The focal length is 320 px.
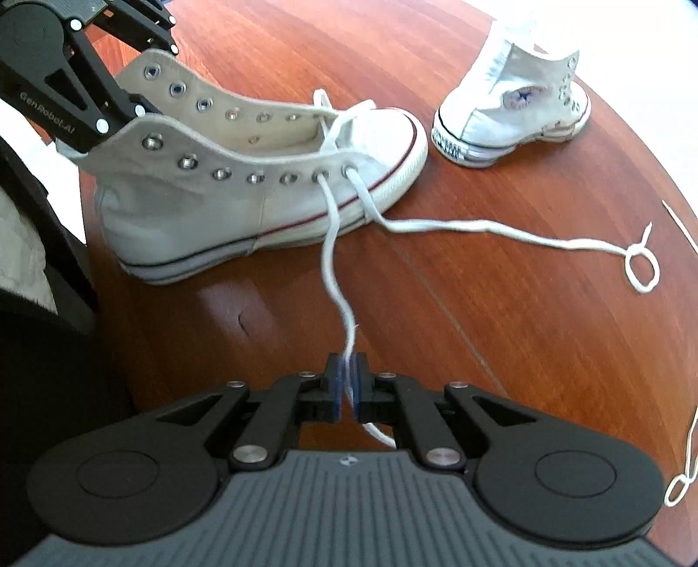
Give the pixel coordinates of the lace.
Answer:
[328,250]

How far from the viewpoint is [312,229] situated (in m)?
0.206

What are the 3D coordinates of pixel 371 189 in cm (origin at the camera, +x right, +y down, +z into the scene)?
(1.8, -6.0, 20.5)

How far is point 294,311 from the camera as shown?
20.7 cm

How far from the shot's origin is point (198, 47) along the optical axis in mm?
328

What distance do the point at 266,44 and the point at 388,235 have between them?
306 mm

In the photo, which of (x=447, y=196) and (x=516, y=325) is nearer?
(x=516, y=325)

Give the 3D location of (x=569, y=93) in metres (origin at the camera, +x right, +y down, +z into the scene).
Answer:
(0.197, -0.166, 0.201)

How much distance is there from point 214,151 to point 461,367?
186 millimetres

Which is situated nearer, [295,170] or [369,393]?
[369,393]

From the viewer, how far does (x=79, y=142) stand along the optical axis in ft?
0.323

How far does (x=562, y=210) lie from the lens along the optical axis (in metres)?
0.242

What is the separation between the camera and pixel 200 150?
5.10 inches

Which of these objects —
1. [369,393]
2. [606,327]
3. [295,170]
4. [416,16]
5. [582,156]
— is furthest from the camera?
[416,16]

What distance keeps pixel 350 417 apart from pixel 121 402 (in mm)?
156

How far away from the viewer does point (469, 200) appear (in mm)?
240

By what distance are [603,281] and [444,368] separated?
6.77 inches

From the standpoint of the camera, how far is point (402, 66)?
0.303 metres
